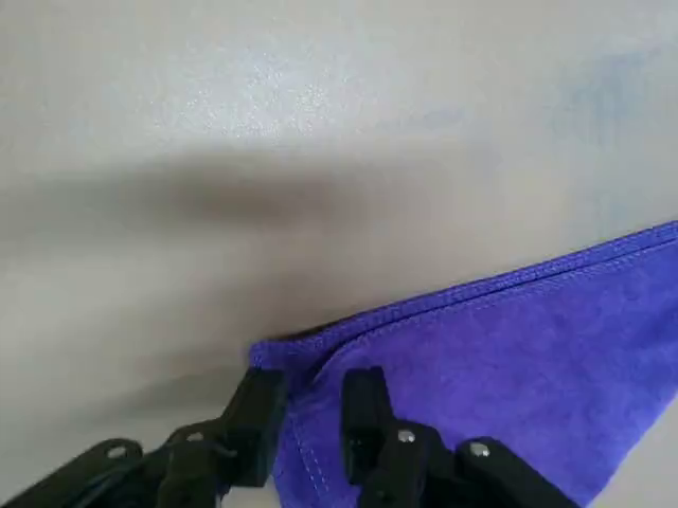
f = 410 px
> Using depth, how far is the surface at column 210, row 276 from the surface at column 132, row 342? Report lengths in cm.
4.2 cm
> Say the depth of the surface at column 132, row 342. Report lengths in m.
0.167 m
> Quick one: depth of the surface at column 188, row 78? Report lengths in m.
0.149 m
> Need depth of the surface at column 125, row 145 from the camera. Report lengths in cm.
15.0 cm
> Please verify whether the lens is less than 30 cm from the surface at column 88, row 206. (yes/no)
yes
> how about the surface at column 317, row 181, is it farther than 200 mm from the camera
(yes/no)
no
